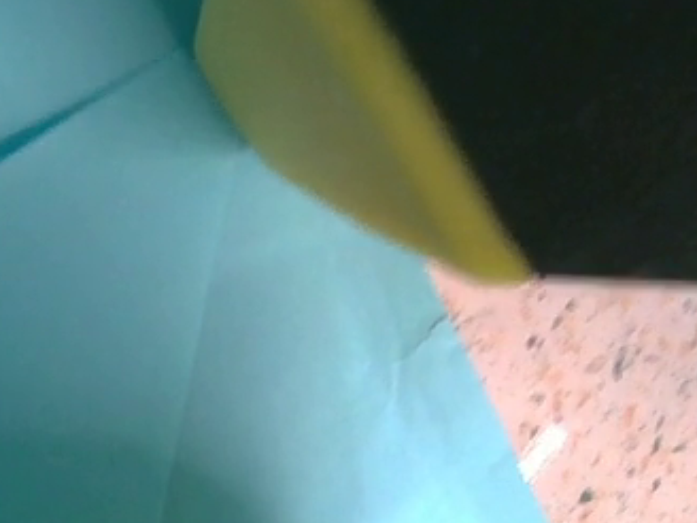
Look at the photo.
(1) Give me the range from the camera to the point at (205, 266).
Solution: 9.0 cm
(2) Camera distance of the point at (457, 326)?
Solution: 11.0 cm
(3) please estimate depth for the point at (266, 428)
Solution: 9.5 cm
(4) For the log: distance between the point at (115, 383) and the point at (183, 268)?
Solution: 1.4 cm
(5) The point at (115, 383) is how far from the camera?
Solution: 8.5 cm
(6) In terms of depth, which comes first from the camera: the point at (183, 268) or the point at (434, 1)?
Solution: The point at (434, 1)
